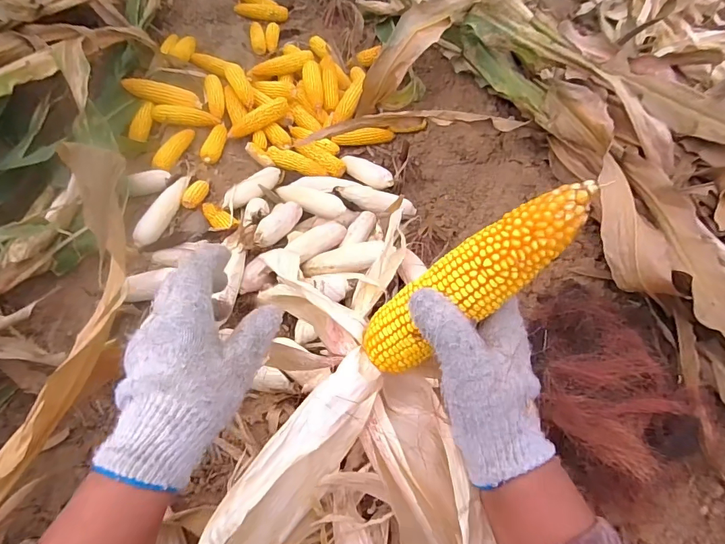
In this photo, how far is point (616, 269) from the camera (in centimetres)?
74.2

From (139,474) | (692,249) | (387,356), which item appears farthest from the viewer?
(692,249)

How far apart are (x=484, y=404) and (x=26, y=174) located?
1136 millimetres

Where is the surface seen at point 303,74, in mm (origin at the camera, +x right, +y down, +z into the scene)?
(-188, -627, 1361)

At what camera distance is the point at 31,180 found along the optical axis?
967mm

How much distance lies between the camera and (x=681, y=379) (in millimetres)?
695

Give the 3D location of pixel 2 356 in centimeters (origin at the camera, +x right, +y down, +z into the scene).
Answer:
(-60.9, 14.3, 70.6)

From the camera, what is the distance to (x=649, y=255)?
70.5 centimetres

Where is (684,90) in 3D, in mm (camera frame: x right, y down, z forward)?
(755, -425, 1018)

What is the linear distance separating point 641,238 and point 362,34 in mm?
1173

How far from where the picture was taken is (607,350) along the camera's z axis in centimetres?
73.0

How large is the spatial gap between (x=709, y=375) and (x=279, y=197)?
0.964m

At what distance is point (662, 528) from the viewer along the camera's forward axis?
0.668 m

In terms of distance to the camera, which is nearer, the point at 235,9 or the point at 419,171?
the point at 419,171

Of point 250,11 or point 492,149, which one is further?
point 250,11

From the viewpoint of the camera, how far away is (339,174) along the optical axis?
3.922 feet

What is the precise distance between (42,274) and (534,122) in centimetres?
117.0

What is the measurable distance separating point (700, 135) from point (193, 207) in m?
1.159

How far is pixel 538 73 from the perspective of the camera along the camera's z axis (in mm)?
1148

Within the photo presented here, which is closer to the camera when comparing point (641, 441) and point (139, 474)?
point (139, 474)

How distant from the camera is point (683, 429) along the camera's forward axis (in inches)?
25.86

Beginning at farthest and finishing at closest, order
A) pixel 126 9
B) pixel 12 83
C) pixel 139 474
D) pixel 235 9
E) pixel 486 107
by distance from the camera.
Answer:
1. pixel 235 9
2. pixel 126 9
3. pixel 486 107
4. pixel 12 83
5. pixel 139 474

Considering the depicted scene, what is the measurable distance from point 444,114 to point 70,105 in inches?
37.28
